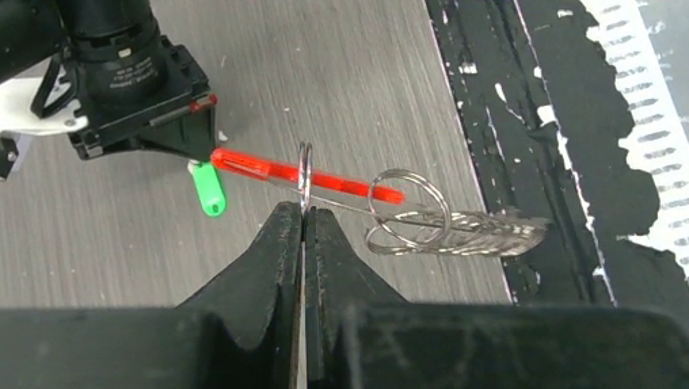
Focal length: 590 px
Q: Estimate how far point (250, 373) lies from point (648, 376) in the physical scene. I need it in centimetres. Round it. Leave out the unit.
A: 3
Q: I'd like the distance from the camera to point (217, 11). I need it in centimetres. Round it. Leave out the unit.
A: 50
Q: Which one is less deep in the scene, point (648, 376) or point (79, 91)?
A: point (648, 376)
